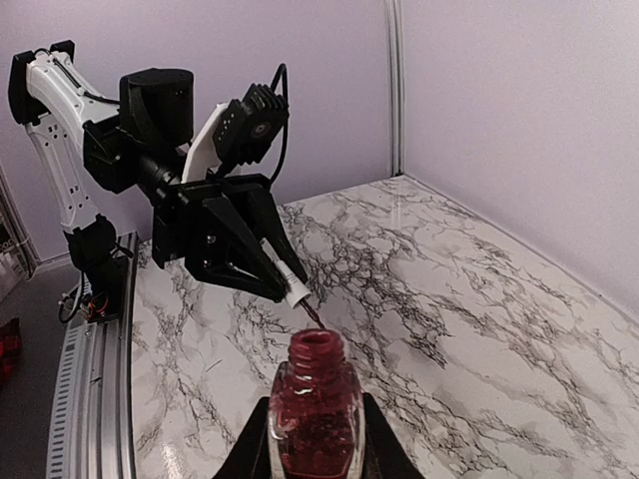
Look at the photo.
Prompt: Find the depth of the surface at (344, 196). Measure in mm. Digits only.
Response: 827

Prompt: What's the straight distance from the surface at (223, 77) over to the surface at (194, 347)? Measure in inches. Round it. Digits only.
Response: 23

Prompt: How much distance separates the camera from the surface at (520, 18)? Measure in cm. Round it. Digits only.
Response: 46

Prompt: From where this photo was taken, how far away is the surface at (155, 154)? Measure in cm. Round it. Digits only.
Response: 28

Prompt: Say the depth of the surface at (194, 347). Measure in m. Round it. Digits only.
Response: 0.45

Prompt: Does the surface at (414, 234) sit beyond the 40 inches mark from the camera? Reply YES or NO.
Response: NO

